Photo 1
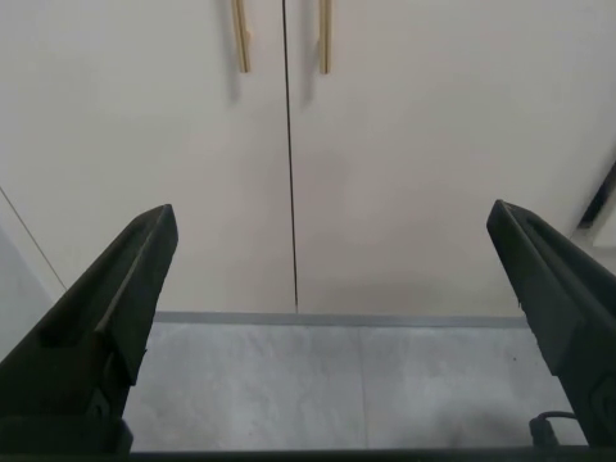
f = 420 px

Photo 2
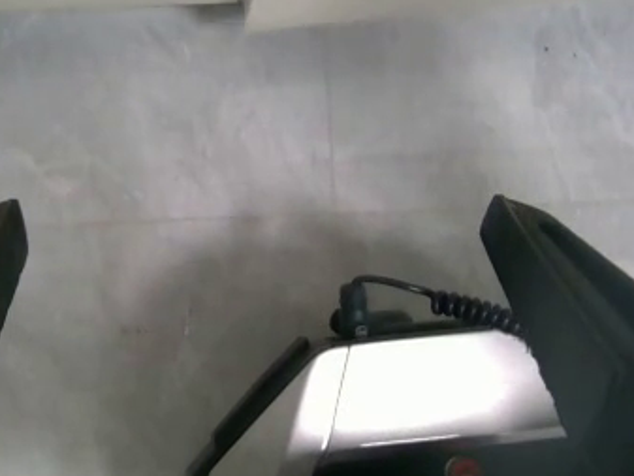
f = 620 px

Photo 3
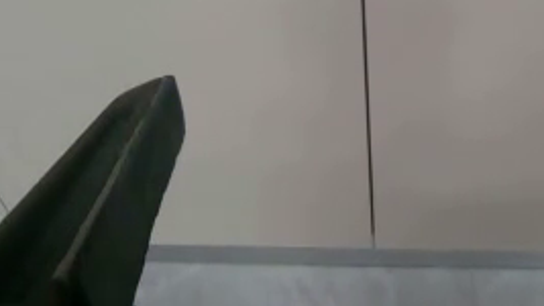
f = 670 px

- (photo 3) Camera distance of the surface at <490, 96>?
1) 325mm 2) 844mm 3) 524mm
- 3)
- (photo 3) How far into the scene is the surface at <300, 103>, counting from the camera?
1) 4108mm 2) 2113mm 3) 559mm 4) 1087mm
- 3)
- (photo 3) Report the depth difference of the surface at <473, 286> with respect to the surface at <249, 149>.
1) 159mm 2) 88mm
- 1)
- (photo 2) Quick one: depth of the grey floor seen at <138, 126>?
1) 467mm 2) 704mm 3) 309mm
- 2)
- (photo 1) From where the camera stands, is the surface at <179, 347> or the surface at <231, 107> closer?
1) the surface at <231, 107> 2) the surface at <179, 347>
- 1)
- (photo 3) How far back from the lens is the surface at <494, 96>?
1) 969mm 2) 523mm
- 2)
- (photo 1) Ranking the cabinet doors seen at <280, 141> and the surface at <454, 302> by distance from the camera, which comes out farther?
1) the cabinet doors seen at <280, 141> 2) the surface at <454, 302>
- 2)
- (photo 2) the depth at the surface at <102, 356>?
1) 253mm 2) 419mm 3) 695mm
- 3)
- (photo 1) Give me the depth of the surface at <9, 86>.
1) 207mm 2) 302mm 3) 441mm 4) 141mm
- 3)
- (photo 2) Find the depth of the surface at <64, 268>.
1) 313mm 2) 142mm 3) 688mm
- 3)
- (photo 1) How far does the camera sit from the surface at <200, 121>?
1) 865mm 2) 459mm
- 2)
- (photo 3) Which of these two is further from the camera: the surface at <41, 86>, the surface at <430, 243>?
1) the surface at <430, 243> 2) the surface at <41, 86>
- 1)
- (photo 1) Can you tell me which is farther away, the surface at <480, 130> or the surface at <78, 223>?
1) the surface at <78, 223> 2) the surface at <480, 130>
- 1)
